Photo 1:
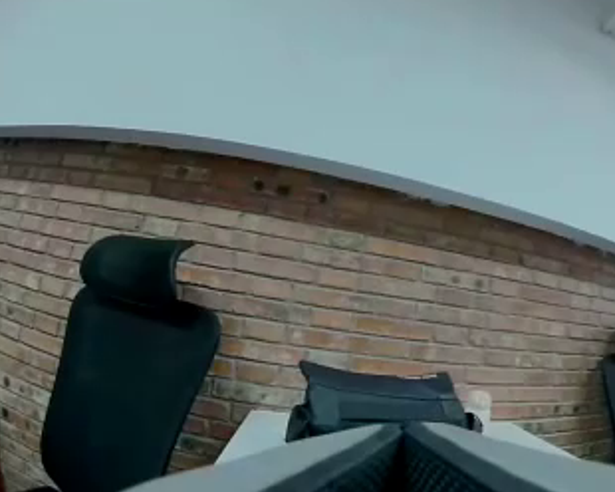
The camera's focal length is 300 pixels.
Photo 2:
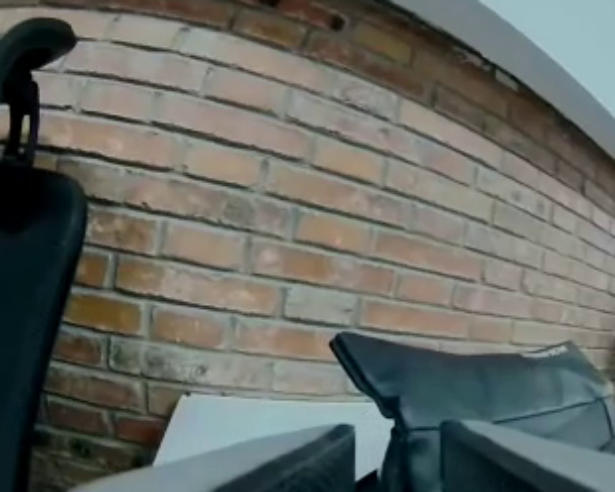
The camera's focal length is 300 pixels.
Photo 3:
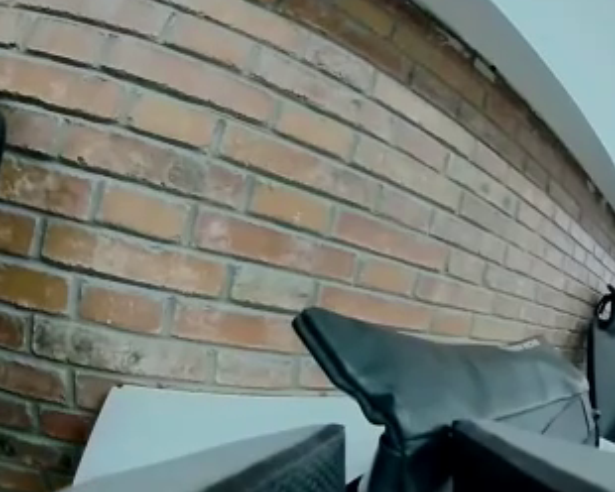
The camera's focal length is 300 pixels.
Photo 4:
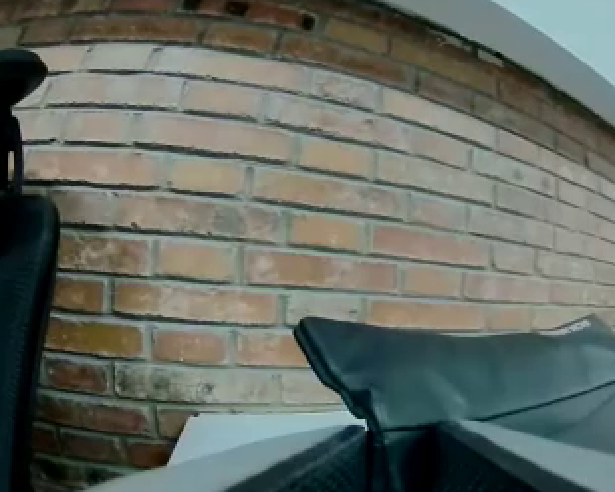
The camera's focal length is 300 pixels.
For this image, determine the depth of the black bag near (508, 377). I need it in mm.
about 105 mm

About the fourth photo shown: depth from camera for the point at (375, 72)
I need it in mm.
about 465 mm

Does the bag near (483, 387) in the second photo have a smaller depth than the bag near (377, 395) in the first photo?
yep

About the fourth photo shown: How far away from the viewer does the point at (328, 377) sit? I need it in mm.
about 102 mm

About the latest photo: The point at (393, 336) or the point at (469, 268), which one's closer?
the point at (393, 336)

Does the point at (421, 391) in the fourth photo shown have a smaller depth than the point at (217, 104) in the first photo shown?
yep

